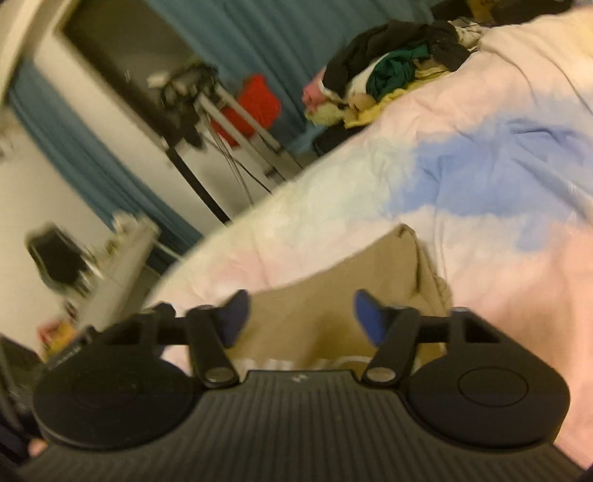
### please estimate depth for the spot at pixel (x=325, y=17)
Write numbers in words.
One hundred seven centimetres

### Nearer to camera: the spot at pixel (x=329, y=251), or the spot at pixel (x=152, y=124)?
The spot at pixel (x=329, y=251)

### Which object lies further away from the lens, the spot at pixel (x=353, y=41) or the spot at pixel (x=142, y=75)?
The spot at pixel (x=142, y=75)

